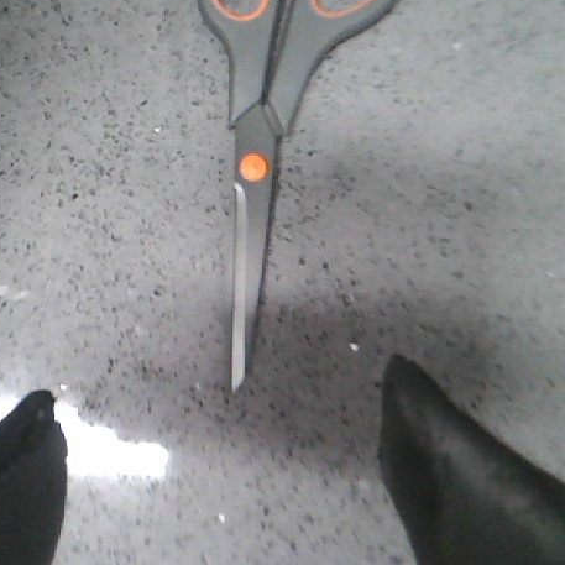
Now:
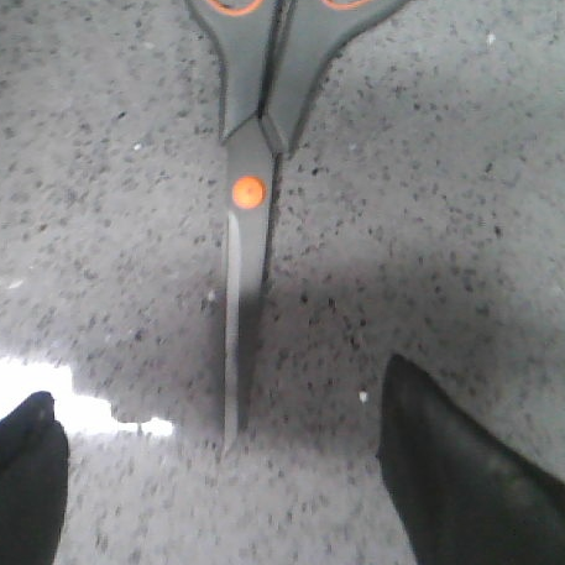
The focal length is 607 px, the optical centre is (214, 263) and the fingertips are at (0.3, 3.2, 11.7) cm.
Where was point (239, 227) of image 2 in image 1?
[246, 198]
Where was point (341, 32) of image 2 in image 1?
[331, 36]
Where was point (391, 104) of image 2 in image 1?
[374, 98]
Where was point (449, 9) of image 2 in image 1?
[422, 21]
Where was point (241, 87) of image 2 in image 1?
[247, 79]
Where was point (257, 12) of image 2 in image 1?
[260, 19]
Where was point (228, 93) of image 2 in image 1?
[235, 84]
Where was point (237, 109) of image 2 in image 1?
[244, 98]
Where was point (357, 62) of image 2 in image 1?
[345, 63]
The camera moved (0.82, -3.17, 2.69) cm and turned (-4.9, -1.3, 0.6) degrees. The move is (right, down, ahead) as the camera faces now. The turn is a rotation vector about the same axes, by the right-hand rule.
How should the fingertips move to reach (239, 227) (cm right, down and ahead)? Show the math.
In image 1: (246, 198)
Lens distortion: small
Corrected for the turn = (246, 198) rotated by (4.9, 1.3, -0.6) degrees = (259, 144)
Shift in y = 144 - 227 = -83 px
Pixels from centre = 144 - 263 = -119 px
Depth = (focal length * move down - pixels from centre * move ahead) / shift = (607 * (-3.17) - (-119) * 2.69) / (-83) = (-1924.19 - (-320.11)) / (-83) = -1604.08 / (-83) = 19.3 cm
Right of the camera = (x - centre x) * depth / focal length = (239 - 214) * 19.3 / 607 = 0.8 cm
Down from the camera = (y - centre y) * depth / focal length = (227 - 263) * 19.3 / 607 = -1.1 cm
Offset = (right, down, depth) - fingertips = (0.8, -1.1, 19.3) - (0.3, 3.2, 11.7) = (0.5, -4.3, 7.6) cm
Would closing now pinch that exact spot? no
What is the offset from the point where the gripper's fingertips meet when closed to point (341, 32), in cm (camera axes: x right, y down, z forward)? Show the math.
In image 1: (331, 36)
Lens distortion: small
Corrected for the turn = (331, 36) rotated by (4.9, 1.3, -0.6) degrees = (347, -28)
Shift in y = -28 - 32 = -60 px
Pixels from centre = -28 - 263 = -291 px
Depth = (focal length * move down - pixels from centre * move ahead) / shift = (607 * (-3.17) - (-291) * 2.69) / (-60) = (-1924.19 - (-782.79)) / (-60) = -1141.4 / (-60) = 19.0 cm
Right of the camera = (x - centre x) * depth / focal length = (341 - 214) * 19.0 / 607 = 4.0 cm
Down from the camera = (y - centre y) * depth / focal length = (32 - 263) * 19.0 / 607 = -7.2 cm
Offset = (right, down, depth) - fingertips = (4.0, -7.2, 19.0) - (0.3, 3.2, 11.7) = (3.7, -10.4, 7.3) cm
Would closing now pinch that exact spot? no
